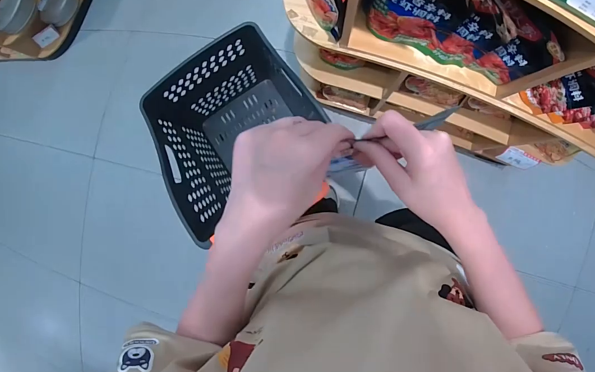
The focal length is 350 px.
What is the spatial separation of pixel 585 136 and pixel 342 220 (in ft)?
2.333

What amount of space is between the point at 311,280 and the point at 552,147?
3.120ft

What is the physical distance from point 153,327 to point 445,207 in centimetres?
30.1

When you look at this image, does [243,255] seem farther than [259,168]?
Yes

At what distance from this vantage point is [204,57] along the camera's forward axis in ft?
2.935

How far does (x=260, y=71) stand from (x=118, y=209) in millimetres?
969

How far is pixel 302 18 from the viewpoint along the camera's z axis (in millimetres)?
683

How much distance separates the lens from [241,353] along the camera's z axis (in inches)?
10.12

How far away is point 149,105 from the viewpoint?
884 mm

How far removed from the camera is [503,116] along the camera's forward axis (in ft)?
2.987

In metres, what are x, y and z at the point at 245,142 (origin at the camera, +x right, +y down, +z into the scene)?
(-0.039, -0.033, 0.256)

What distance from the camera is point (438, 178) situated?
24.6cm

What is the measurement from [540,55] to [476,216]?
383mm

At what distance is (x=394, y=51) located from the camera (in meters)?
0.657

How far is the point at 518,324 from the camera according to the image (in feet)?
0.912

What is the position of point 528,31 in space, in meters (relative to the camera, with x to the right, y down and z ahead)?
(0.354, -0.270, 0.427)

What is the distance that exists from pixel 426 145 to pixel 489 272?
14.1 cm

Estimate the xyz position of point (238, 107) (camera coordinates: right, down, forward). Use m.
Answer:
(-0.232, -0.303, 1.303)

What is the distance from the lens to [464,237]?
10.82 inches
